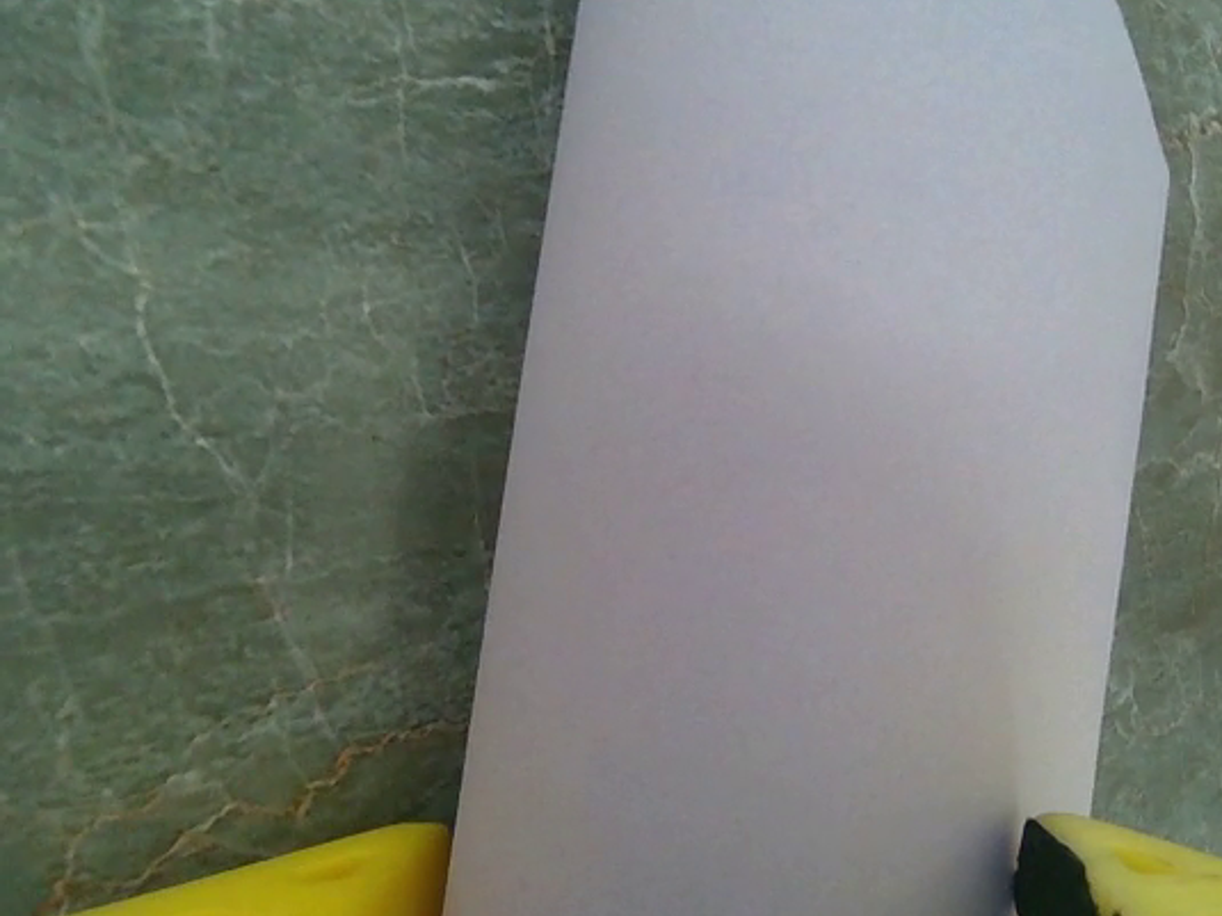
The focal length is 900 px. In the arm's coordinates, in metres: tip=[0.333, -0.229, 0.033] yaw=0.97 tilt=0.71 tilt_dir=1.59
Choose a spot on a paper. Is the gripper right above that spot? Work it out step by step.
Paper: at (825, 442)
Going straight down, the gripper lands at: (731, 867)
Offset right in the picture ≈ 0.006 m
Offset up in the picture ≈ 0.044 m
Picture right, in the arm's axes = (cos(yaw), sin(yaw)) = (cos(0.97), sin(0.97)) = (0.565, 0.825)
Picture up, in the arm's axes = (-sin(yaw), cos(yaw)) = (-0.825, 0.565)
Move = offset right * picture right + offset up * picture up = 0.006 * (0.565, 0.825) + 0.044 * (-0.825, 0.565) = (-0.033, 0.030) m
Target = tip + move = (0.333, -0.229) + (-0.033, 0.030) = (0.300, -0.199) m
Distance to move = sqrt((-0.033)^2 + 0.030^2) = 0.045 m
Lined up (within 0.02 m)? 0.045 >= 0.02, so no
